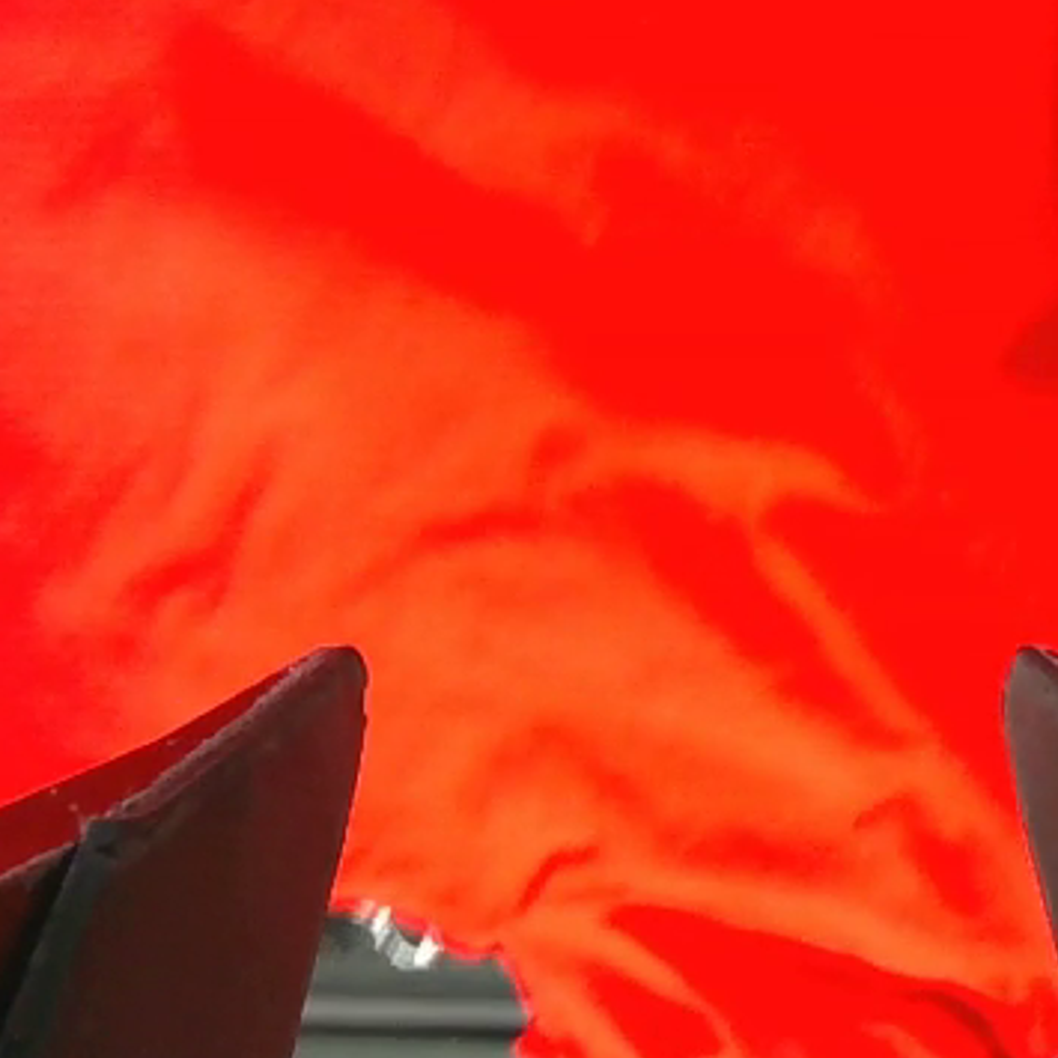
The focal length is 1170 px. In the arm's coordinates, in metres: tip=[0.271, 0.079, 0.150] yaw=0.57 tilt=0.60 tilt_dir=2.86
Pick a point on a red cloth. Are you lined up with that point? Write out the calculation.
Red cloth: pixel (579, 257)
Spot straight below the gripper: (934, 382)
Offset right in the picture ≈ -0.086 m
Offset up in the picture ≈ 0.021 m
Picture right, in the arm's axes = (cos(yaw), sin(yaw)) = (cos(0.57), sin(0.57)) = (0.842, 0.540)
Picture up, in the arm's axes = (-sin(yaw), cos(yaw)) = (-0.540, 0.842)
Move = offset right × picture right + offset up × picture up = -0.086 × (0.842, 0.540) + 0.021 × (-0.540, 0.842) = (-0.084, -0.029) m
New position = tip + move = (0.271, 0.079) + (-0.084, -0.029) = (0.187, 0.050) m
Length of the move = √((-0.084)² + (-0.029)²) = 0.089 m
Lined up (within 0.02 m)? 0.089 ≥ 0.02, so no
